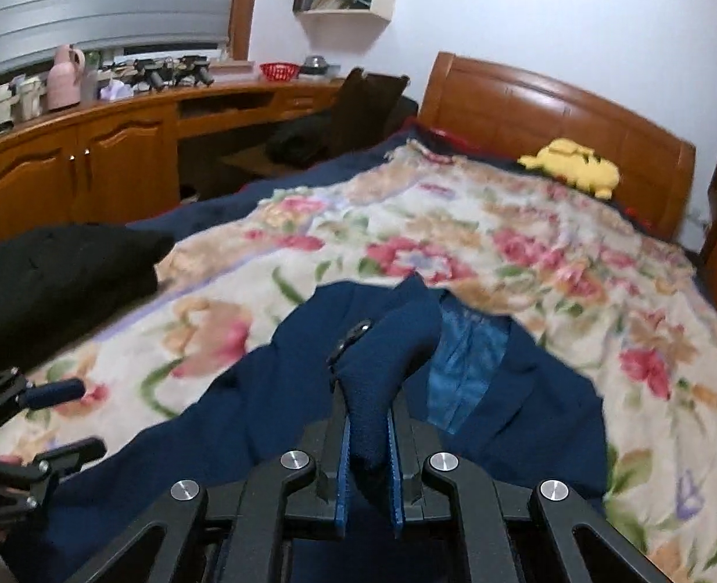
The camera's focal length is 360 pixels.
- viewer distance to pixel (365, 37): 177.6 centimeters
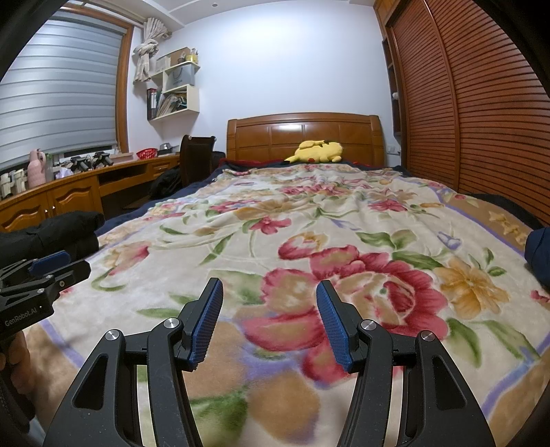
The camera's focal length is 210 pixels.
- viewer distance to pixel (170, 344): 6.1 centimeters
